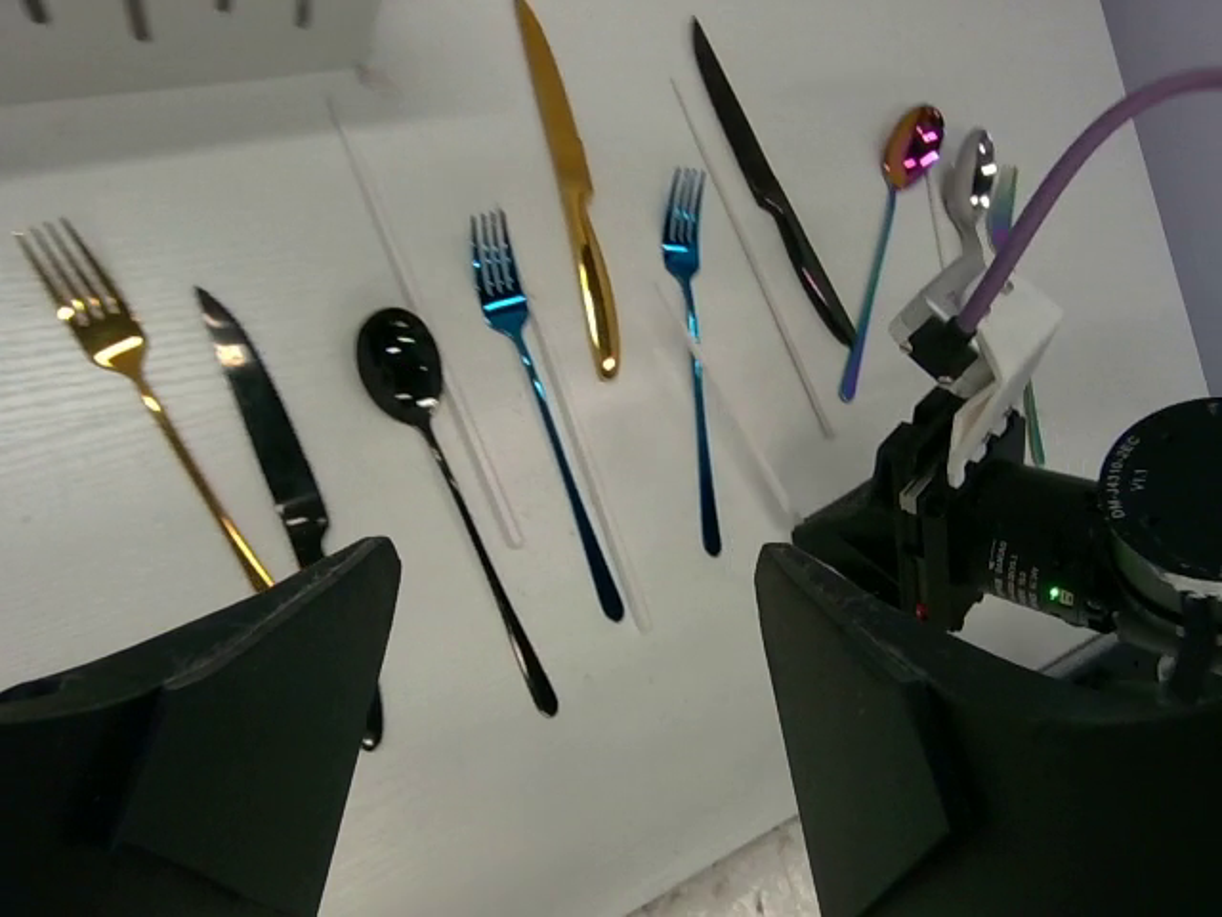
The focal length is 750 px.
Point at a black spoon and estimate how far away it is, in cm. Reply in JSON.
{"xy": [396, 348], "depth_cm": 33.1}
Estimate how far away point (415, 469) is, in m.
0.352
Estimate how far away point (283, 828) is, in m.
0.100
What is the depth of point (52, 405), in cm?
29.7
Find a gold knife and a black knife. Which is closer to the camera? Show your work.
Gold knife: at (566, 148), depth ≈ 39.7 cm
Black knife: at (753, 163), depth ≈ 44.4 cm
Compare the depths: 39.7 < 44.4
Closer: gold knife
